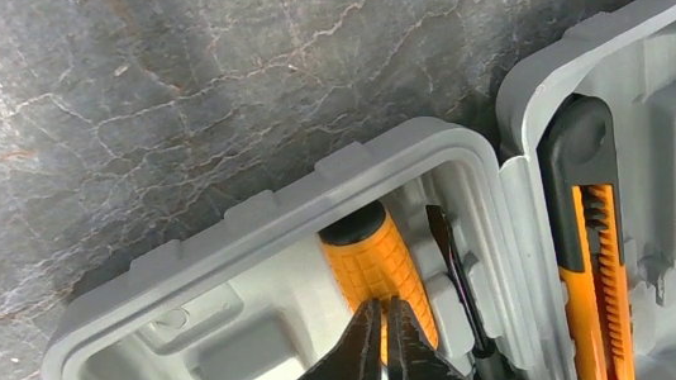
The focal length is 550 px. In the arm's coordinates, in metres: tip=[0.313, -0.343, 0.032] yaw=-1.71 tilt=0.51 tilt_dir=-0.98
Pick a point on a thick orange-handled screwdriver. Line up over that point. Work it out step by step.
Thick orange-handled screwdriver: pixel (365, 248)
Where the gripper would land: (352, 261)
Error right in the image ≈ -0.006 m, after correcting for the viewing angle (in raw pixels, the point is right of the landing spot)
Error up in the image ≈ 0.024 m
Image right, in the arm's axes = (cos(yaw), sin(yaw)) = (cos(-1.71), sin(-1.71)) = (-0.139, -0.990)
Image up, in the arm's axes = (-sin(yaw), cos(yaw)) = (0.990, -0.139)
Move = error right × image right + error up × image up = -0.006 × (-0.139, -0.990) + 0.024 × (0.990, -0.139) = (0.025, 0.003) m
Target = tip + move = (0.313, -0.343) + (0.025, 0.003) = (0.338, -0.340) m
Distance to move = √(0.025² + 0.003²) = 0.025 m
Lined up to begin with (within 0.02 m)? 0.025 ≥ 0.02, so no
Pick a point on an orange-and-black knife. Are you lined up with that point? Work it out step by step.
Orange-and-black knife: pixel (577, 150)
Where the gripper would land: (352, 261)
Error right in the image ≈ 0.060 m
Error up in the image ≈ 0.036 m
Image right, in the arm's axes = (cos(yaw), sin(yaw)) = (cos(-1.71), sin(-1.71)) = (-0.139, -0.990)
Image up, in the arm's axes = (-sin(yaw), cos(yaw)) = (0.990, -0.139)
Move = error right × image right + error up × image up = 0.060 × (-0.139, -0.990) + 0.036 × (0.990, -0.139) = (0.027, -0.064) m
Target = tip + move = (0.313, -0.343) + (0.027, -0.064) = (0.340, -0.407) m
Distance to move = √(0.027² + (-0.064)²) = 0.069 m
Lined up (within 0.02 m)? 0.069 ≥ 0.02, so no
